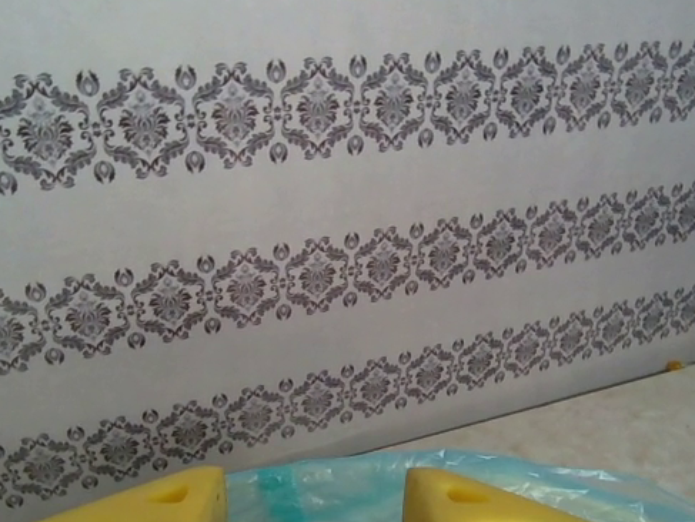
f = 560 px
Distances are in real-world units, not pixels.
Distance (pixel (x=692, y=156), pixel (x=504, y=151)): 228 millimeters.
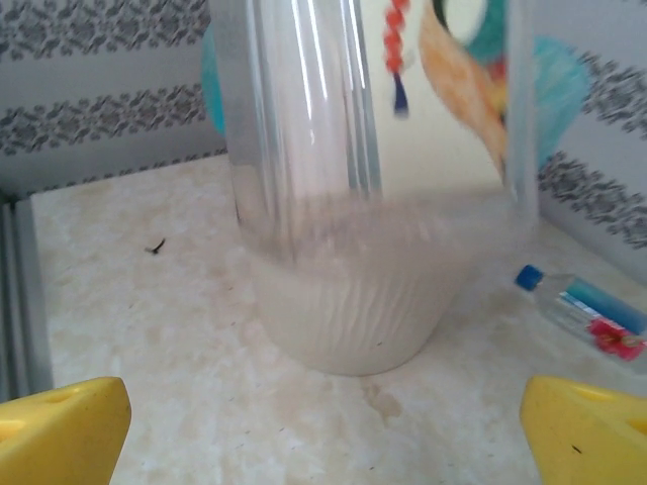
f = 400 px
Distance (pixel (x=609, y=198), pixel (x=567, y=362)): 265 millimeters.
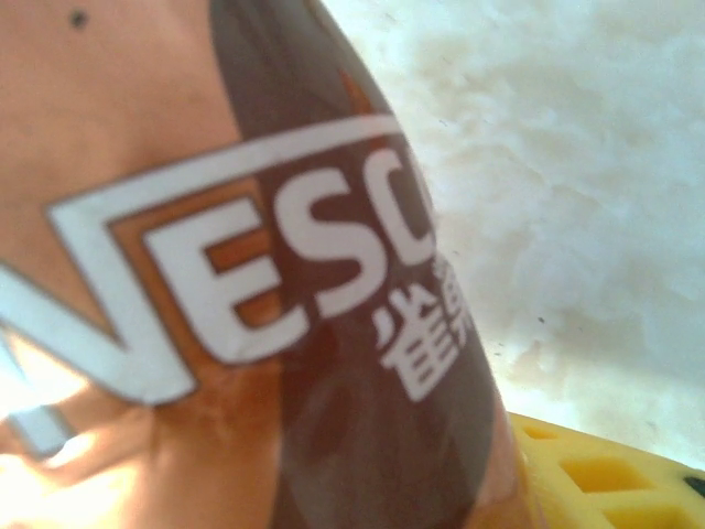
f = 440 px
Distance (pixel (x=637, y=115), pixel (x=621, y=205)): 36 millimeters.
